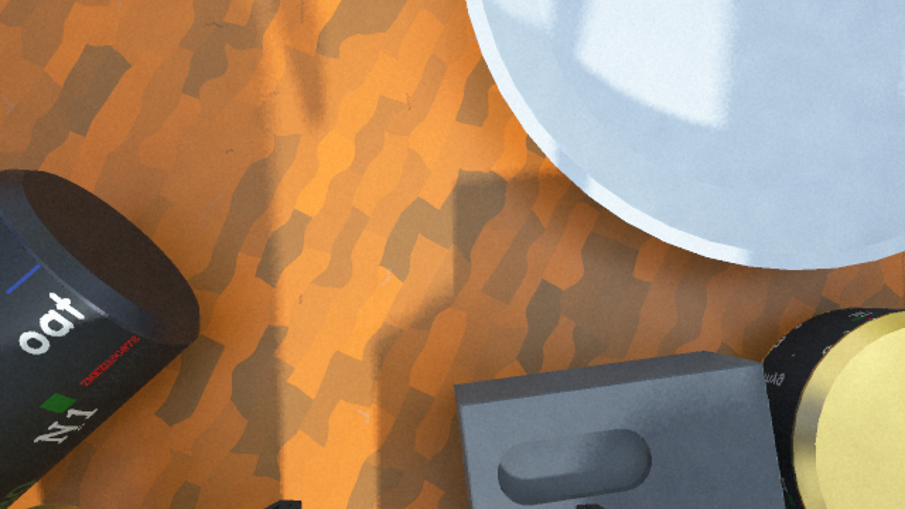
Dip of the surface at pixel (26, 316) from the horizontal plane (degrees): 20
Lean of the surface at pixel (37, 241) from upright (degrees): 45
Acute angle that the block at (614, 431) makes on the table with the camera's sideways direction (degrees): 7
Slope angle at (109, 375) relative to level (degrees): 62
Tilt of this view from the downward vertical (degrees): 5
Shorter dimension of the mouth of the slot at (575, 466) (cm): 1.7
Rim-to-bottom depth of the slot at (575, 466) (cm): 0.3
